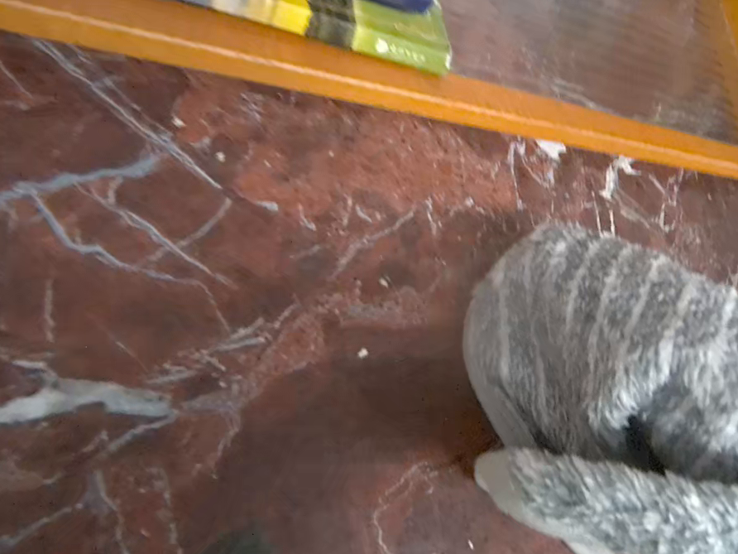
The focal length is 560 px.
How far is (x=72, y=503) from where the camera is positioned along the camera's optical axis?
0.165 meters

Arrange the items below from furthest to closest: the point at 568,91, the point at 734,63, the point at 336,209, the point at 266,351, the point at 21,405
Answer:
the point at 734,63
the point at 568,91
the point at 336,209
the point at 266,351
the point at 21,405

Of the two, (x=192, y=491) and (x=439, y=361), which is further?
(x=439, y=361)

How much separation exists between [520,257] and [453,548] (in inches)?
3.74

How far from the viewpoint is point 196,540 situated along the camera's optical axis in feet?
0.559

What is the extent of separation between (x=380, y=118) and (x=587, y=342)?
0.122m

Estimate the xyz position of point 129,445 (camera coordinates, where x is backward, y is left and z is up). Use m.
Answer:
(-0.173, 0.058, -0.041)

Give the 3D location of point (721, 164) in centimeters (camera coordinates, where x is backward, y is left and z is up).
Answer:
(-27.8, -20.1, 6.1)

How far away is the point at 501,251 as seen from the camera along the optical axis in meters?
0.233

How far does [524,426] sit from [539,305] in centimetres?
4.2

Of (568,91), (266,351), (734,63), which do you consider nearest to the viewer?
(266,351)

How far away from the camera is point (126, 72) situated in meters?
0.201

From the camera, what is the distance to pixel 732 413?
130 millimetres

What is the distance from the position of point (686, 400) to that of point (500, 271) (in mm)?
84

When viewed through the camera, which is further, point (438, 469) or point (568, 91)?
point (568, 91)

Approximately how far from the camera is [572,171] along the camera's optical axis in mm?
265

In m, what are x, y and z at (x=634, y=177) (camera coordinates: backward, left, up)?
(-0.283, -0.147, 0.052)

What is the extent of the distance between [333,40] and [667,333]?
0.143 metres

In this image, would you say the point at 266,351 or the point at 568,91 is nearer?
the point at 266,351

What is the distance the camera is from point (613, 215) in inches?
10.48

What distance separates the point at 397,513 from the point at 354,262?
8.0 centimetres

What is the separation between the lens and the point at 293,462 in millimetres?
183

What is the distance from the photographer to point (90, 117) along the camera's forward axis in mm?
194
